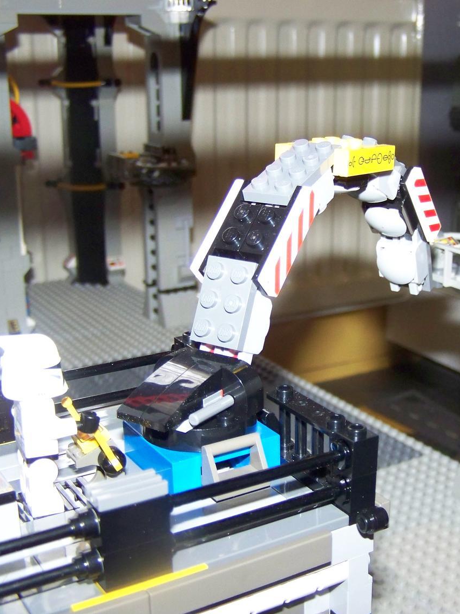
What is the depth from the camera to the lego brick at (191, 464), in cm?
25.6
